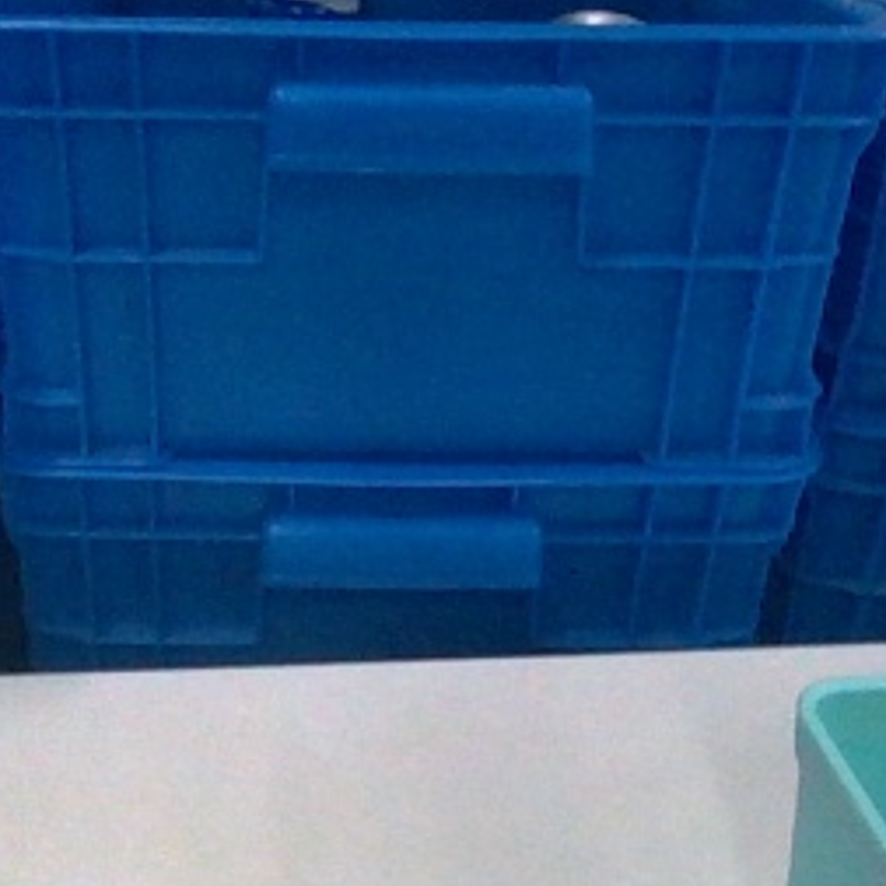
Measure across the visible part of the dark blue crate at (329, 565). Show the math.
Physical size ≈ 29.0 cm
Edges: (21, 562), (763, 571)
Size in the image = √((763 - 21)² + (571 - 562)²) = 742 px
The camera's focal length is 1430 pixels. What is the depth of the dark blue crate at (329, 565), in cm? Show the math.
Depth = focal length × physical size / size in the image = 1430 × 29.0 / 742 = 55.9 cm
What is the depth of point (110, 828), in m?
0.442
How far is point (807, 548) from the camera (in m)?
0.604
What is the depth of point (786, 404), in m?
0.524
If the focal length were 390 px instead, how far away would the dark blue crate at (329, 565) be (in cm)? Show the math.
Depth = focal length × physical size / size in the image = 390 × 29.0 / 742 = 15.2 cm
